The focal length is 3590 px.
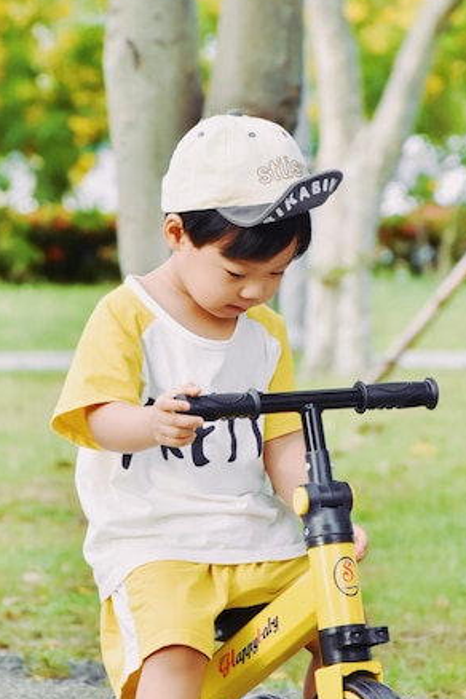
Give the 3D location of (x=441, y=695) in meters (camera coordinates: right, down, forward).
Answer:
(0.55, 0.91, 9.42)

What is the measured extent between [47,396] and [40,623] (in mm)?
15191

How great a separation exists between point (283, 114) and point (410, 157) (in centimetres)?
4615

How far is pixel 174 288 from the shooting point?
6598 millimetres

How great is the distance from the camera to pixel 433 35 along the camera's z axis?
78.3 feet

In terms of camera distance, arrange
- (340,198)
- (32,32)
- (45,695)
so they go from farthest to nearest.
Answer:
(32,32), (340,198), (45,695)

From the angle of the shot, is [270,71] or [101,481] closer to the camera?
[101,481]

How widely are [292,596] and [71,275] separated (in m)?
45.1

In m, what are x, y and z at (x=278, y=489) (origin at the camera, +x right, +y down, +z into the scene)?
(0.08, 0.26, 6.71)

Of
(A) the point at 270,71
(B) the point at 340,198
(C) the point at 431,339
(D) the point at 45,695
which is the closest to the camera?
(D) the point at 45,695

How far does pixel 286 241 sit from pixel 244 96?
5.03 meters

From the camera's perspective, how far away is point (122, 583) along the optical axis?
639cm

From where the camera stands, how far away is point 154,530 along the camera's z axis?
643 centimetres

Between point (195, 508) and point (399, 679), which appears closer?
point (195, 508)

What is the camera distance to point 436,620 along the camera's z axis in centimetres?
1146

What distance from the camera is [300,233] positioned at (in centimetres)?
627

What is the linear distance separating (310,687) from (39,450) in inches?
561

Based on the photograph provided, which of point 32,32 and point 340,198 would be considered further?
point 32,32

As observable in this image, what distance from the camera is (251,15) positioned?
37.3 feet

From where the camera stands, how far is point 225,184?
247 inches

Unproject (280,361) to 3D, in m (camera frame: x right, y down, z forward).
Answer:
(0.09, 0.02, 6.86)

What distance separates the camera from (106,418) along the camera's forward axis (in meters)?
6.25

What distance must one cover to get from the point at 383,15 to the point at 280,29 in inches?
1545
